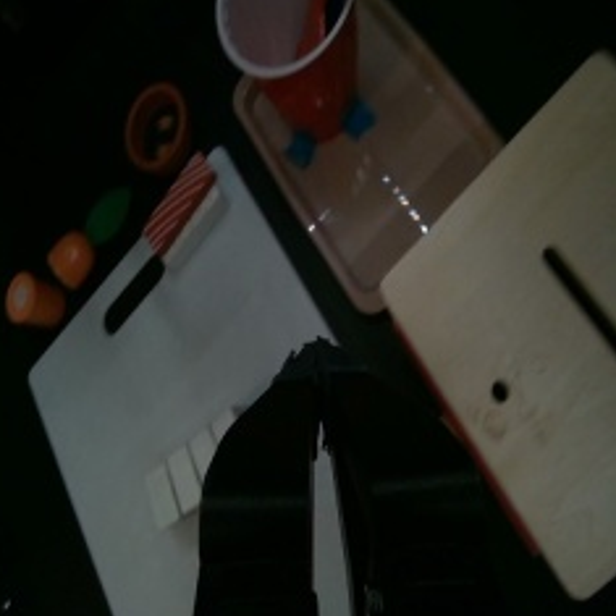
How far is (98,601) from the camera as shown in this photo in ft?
1.215

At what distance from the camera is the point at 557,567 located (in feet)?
0.640

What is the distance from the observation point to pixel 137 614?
358 millimetres

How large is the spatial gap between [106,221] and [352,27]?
27.6cm

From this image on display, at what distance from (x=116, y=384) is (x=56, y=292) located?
0.100m

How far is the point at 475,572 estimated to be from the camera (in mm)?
69

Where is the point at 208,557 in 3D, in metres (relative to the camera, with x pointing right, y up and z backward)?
(-0.017, -0.032, -0.070)

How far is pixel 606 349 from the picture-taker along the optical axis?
0.653ft

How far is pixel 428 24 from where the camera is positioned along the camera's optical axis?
0.361m

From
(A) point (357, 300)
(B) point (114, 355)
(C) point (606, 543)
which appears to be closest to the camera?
(C) point (606, 543)

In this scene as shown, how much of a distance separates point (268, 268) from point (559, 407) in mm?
239

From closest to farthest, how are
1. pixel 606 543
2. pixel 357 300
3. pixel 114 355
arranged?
pixel 606 543, pixel 357 300, pixel 114 355

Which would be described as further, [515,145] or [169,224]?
[169,224]

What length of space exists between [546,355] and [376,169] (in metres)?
0.195

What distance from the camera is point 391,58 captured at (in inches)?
14.46

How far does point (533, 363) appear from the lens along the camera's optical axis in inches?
8.17

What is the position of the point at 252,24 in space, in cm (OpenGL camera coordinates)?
(-4.3, 16.5, -31.8)

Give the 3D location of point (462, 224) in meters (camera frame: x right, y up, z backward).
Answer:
(0.083, 0.034, -0.225)

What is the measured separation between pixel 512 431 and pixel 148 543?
314mm

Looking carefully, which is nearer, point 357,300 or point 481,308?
point 481,308

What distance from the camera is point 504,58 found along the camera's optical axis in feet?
1.110

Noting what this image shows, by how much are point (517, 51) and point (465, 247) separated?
7.61 inches
